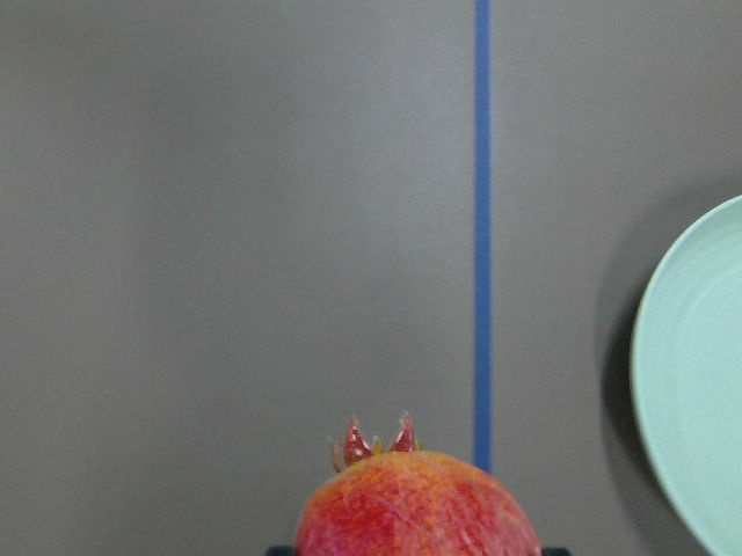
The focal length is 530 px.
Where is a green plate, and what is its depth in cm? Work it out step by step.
Position in the image: (686, 344)
Opposite edges: (686, 229), (686, 524)
Apparent span = 524 - 229 = 295 px
Actual span ≈ 15.9 cm
Distance from the camera = focal length × actual span / apparent span = 530 × 15.9 / 295 = 28.6 cm
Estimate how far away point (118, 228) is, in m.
0.33
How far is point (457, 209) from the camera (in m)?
0.34
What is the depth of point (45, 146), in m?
0.34
